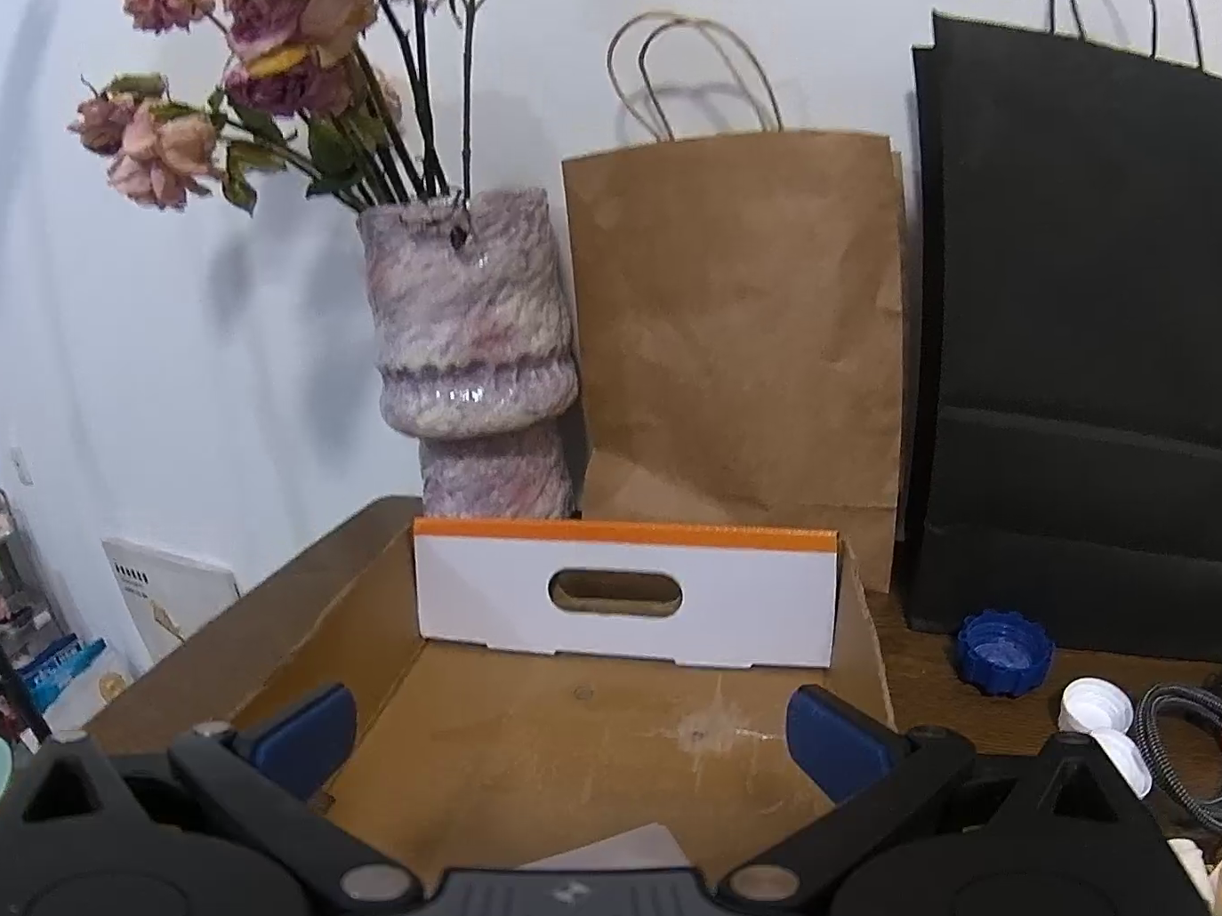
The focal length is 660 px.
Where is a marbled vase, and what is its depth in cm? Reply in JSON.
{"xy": [465, 290], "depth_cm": 36.5}
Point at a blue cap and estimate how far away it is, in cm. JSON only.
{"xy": [1004, 651], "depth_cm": 28.8}
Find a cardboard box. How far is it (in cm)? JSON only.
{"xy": [485, 755], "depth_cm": 29.4}
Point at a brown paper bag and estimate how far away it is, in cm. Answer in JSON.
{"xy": [737, 269], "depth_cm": 35.2}
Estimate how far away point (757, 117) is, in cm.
35.5
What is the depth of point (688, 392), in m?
0.39
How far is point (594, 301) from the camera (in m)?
0.41
